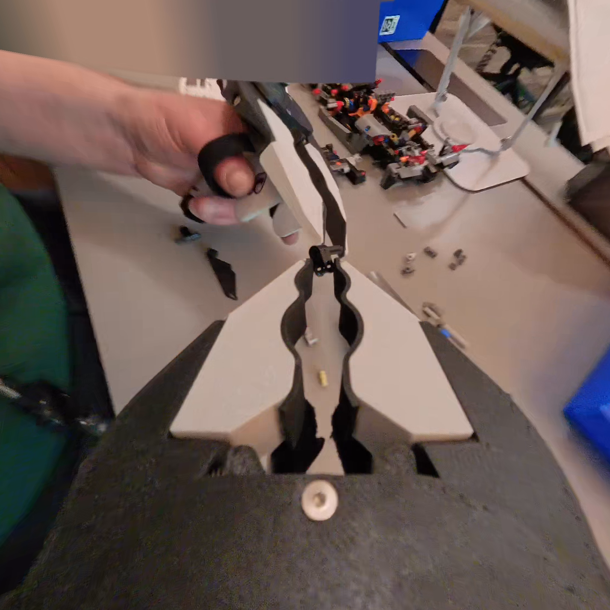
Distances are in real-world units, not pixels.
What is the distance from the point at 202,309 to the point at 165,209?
12.3cm

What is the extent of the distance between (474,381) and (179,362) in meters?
0.076

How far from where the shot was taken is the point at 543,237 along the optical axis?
0.394 meters

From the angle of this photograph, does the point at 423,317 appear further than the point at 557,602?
Yes

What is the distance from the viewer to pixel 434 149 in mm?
441

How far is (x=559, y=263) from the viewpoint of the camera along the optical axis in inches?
14.81

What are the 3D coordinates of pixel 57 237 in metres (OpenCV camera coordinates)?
(-0.226, -0.064, 0.291)

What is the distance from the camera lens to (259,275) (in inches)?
11.88

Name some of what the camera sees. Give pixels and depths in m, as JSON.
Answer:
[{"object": "table", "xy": [509, 281], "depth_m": 0.348}, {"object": "small black connector", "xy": [323, 256], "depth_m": 0.146}, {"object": "small tan peg", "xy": [322, 377], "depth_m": 0.259}, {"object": "half-built car chassis", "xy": [384, 133], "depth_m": 0.364}]

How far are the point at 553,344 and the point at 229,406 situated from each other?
379 mm

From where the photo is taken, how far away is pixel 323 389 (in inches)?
10.25

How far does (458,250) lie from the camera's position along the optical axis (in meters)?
0.347

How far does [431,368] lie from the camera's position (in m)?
0.077

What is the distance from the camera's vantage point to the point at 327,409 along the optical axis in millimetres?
254

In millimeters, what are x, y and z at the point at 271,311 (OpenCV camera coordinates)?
(-10, 2, 99)

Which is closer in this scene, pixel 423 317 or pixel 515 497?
pixel 515 497

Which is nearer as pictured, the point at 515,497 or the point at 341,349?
the point at 515,497

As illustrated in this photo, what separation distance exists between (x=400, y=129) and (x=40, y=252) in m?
0.412
